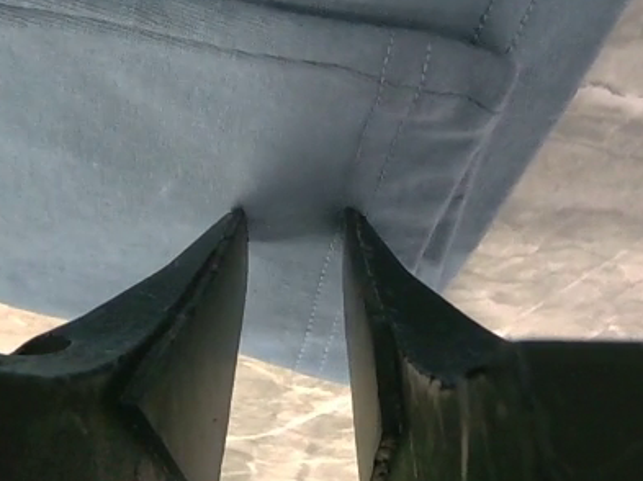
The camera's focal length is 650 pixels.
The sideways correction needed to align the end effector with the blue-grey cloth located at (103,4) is 3.3 centimetres left.
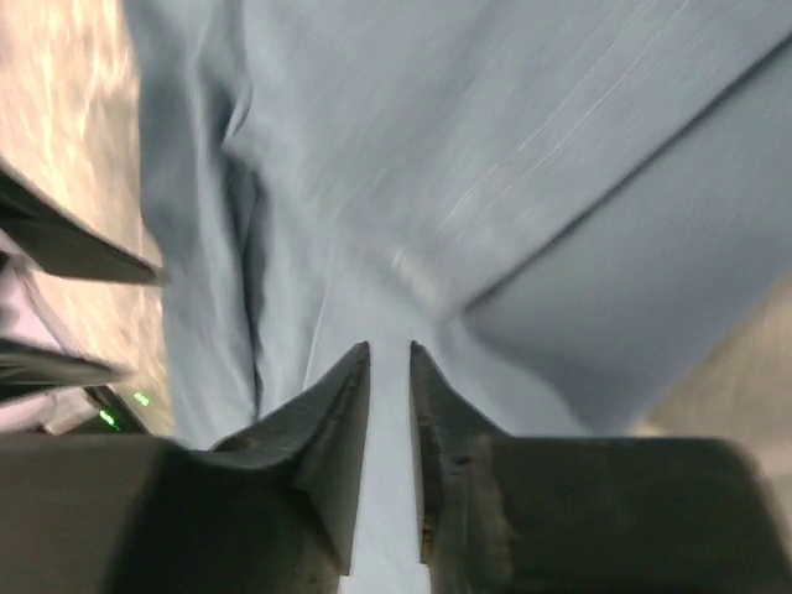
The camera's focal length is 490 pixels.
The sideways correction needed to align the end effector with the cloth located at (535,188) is 3.9 centimetres right.
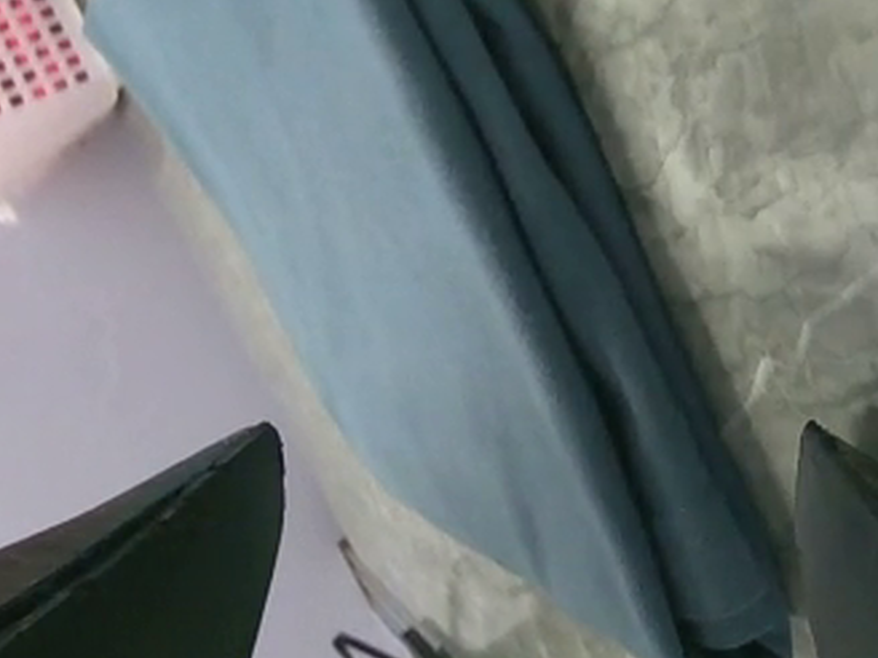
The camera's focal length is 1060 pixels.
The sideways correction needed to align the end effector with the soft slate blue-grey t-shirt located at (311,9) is 3.9 centimetres left.
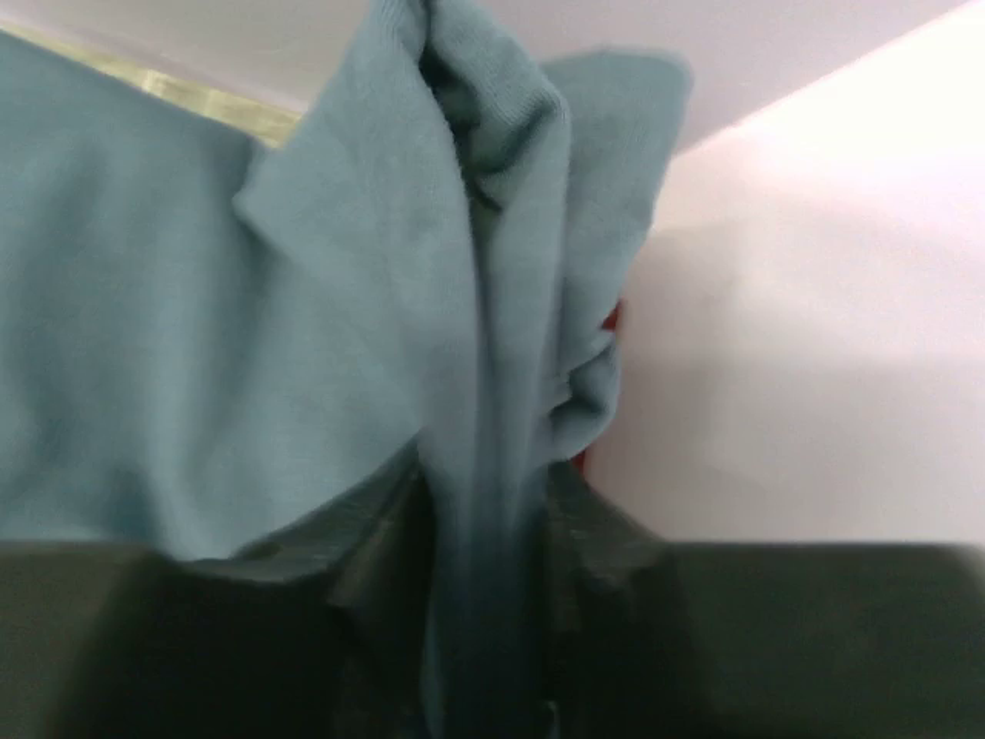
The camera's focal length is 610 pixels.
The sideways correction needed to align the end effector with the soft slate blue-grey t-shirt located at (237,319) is 7.8 centimetres left.
